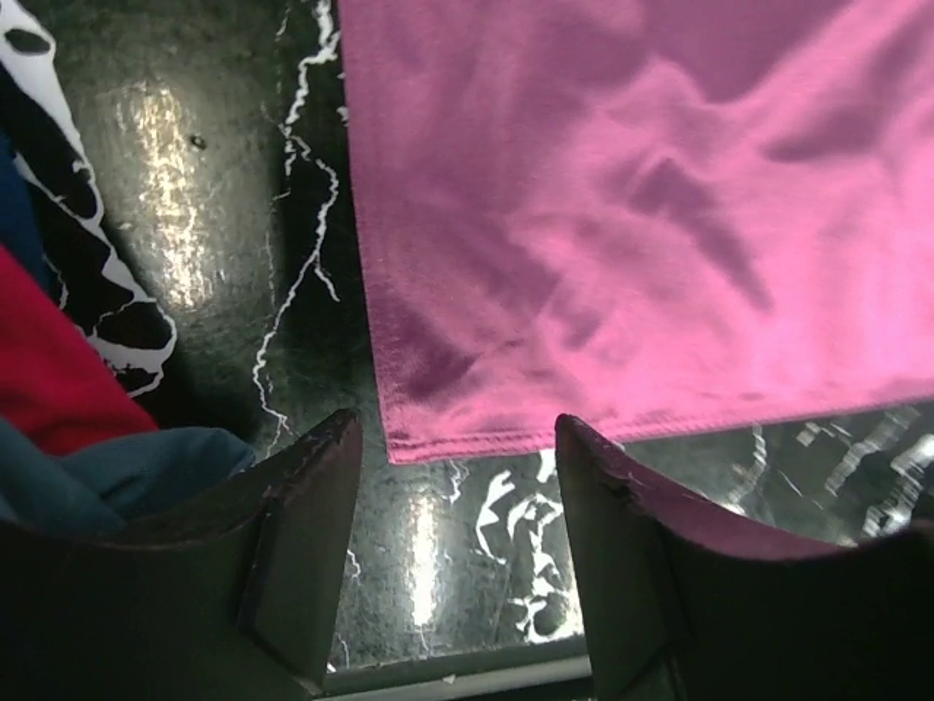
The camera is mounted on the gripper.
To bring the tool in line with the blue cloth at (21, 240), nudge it left.
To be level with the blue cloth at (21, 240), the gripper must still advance 1.2 cm.
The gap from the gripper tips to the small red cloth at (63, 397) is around 9.1 cm.
